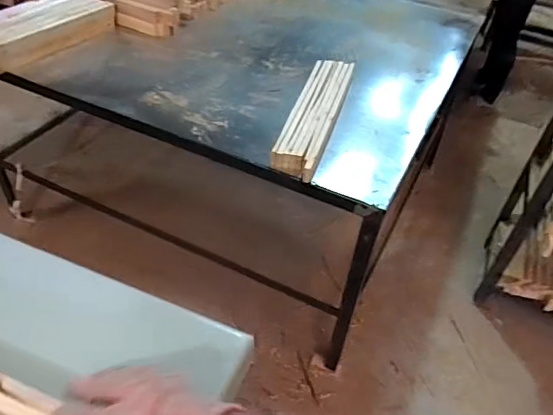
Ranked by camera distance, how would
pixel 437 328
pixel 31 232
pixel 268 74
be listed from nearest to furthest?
pixel 268 74 → pixel 437 328 → pixel 31 232

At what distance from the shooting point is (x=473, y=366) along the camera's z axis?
60.76 inches

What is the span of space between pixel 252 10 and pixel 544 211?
1.218m

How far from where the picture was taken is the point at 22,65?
1391 mm

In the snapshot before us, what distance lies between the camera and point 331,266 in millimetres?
1852

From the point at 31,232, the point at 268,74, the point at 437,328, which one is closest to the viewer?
the point at 268,74

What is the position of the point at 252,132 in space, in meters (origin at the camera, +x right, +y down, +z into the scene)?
(-0.061, -0.190, 1.235)

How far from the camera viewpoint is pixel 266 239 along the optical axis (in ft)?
6.250

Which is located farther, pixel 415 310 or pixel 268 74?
pixel 415 310

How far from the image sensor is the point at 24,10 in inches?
58.52

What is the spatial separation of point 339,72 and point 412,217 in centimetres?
86.7

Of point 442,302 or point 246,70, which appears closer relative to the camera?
point 246,70

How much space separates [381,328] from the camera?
5.216ft

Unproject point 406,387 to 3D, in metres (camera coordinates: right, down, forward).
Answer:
(0.392, 0.542, 1.478)

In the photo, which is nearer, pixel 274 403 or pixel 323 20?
pixel 274 403

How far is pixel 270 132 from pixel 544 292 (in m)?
1.060

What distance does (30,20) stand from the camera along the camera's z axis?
1.441 m

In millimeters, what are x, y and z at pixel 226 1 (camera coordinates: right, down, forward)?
(-183, -762, 1814)

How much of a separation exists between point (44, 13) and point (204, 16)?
0.515 m

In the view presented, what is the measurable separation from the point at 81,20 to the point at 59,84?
30.7 cm

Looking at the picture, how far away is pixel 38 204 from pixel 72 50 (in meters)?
0.666

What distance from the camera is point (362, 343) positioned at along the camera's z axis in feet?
5.178

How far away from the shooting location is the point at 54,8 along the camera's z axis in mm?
1519
